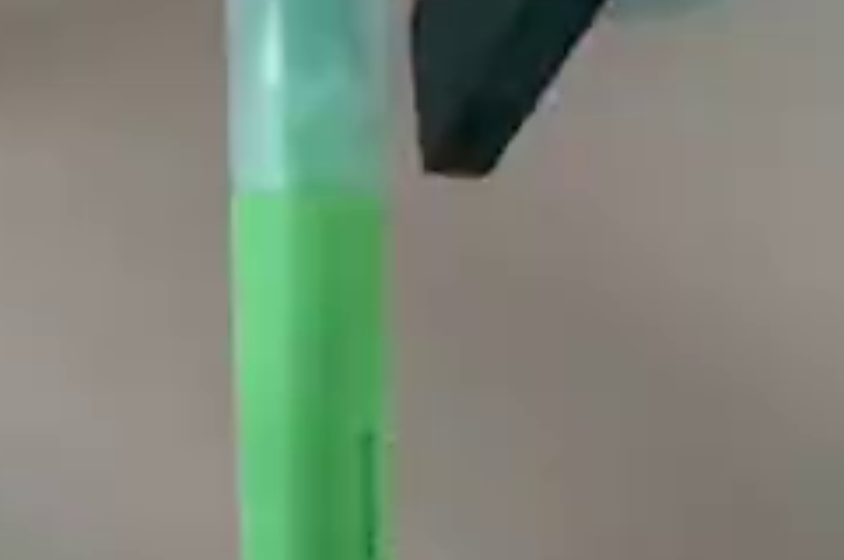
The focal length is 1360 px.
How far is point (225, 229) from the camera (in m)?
0.524
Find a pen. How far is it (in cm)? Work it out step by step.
Location: (316, 488)
Endpoints: (234, 437), (381, 437)
Span in the image = 381 − 234 = 147 px
Actual span ≈ 1.4 cm
Distance = focal length × actual span / span in the image = 1360 × 1.4 / 147 = 13.0 cm
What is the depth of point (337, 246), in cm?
12.7
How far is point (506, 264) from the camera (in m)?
0.509
